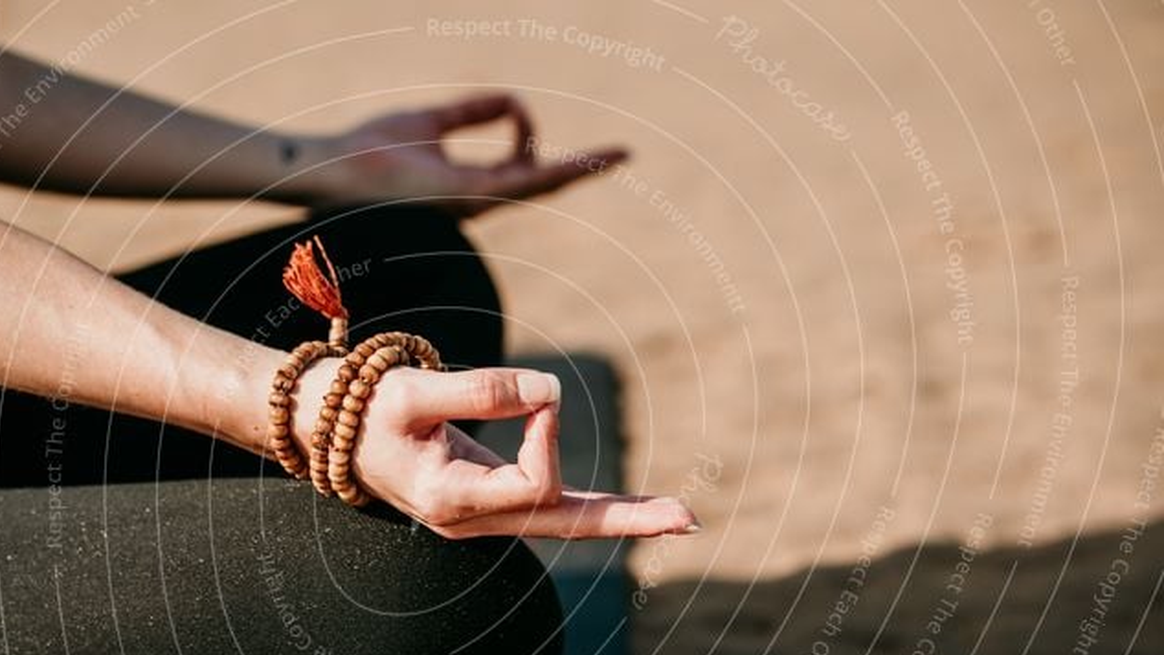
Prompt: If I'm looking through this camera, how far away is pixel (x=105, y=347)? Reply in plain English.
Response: I'd estimate 100.9cm.

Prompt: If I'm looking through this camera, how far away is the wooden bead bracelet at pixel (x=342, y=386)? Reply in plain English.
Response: I'd estimate 99.1cm.

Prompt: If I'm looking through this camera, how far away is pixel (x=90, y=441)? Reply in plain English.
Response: I'd estimate 118.1cm.

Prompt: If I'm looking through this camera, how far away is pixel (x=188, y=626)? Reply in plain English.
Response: I'd estimate 107.4cm.

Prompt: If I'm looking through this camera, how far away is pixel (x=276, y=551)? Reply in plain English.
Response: I'd estimate 107.0cm.

